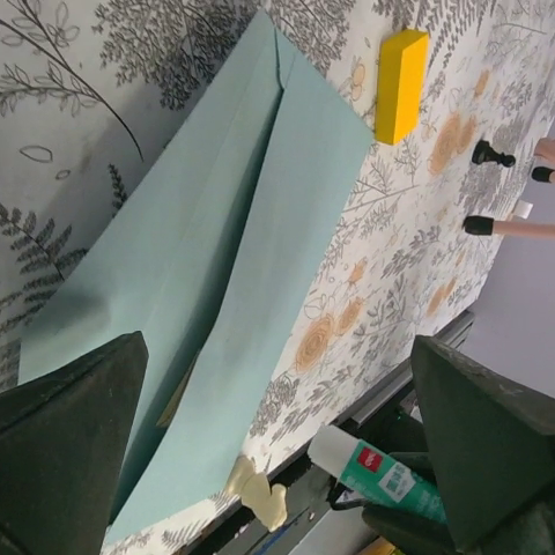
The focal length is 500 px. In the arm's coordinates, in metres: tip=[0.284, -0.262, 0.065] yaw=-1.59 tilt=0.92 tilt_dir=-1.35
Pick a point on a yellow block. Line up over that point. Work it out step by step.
Yellow block: pixel (404, 46)
Where the gripper would land: (153, 274)
Gap right in the image ≈ 0.147 m
Gap up in the image ≈ 0.049 m
Image right, in the arm's axes = (cos(yaw), sin(yaw)) = (cos(-1.59), sin(-1.59)) = (-0.019, -1.000)
Image up, in the arm's axes = (-sin(yaw), cos(yaw)) = (1.000, -0.019)
Move = gap right × image right + gap up × image up = 0.147 × (-0.019, -1.000) + 0.049 × (1.000, -0.019) = (0.046, -0.148) m
New position = tip + move = (0.284, -0.262) + (0.046, -0.148) = (0.330, -0.410) m
Distance to move = √(0.046² + (-0.148)²) = 0.155 m
Already lined up (within 0.02 m)? 0.155 ≥ 0.02, so no
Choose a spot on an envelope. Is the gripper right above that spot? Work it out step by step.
Envelope: pixel (195, 271)
Where the gripper would land: (153, 274)
Gap right in the image ≈ 0.019 m
Gap up in the image ≈ -0.011 m
Image right, in the arm's axes = (cos(yaw), sin(yaw)) = (cos(-1.59), sin(-1.59)) = (-0.019, -1.000)
Image up, in the arm's axes = (-sin(yaw), cos(yaw)) = (1.000, -0.019)
Move = gap right × image right + gap up × image up = 0.019 × (-0.019, -1.000) + (-0.011) × (1.000, -0.019) = (-0.011, -0.019) m
New position = tip + move = (0.284, -0.262) + (-0.011, -0.019) = (0.273, -0.281) m
Distance to move = √((-0.011)² + (-0.019)²) = 0.022 m
Lined up (within 0.02 m)? 0.022 ≥ 0.02, so no
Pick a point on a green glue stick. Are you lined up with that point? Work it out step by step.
Green glue stick: pixel (379, 479)
Where the gripper would land: (153, 274)
Gap right in the image ≈ 0.023 m
Gap up in the image ≈ -0.075 m
Image right, in the arm's axes = (cos(yaw), sin(yaw)) = (cos(-1.59), sin(-1.59)) = (-0.019, -1.000)
Image up, in the arm's axes = (-sin(yaw), cos(yaw)) = (1.000, -0.019)
Move = gap right × image right + gap up × image up = 0.023 × (-0.019, -1.000) + (-0.075) × (1.000, -0.019) = (-0.075, -0.022) m
New position = tip + move = (0.284, -0.262) + (-0.075, -0.022) = (0.209, -0.284) m
Distance to move = √((-0.075)² + (-0.022)²) = 0.078 m
Lined up (within 0.02 m)? 0.078 ≥ 0.02, so no
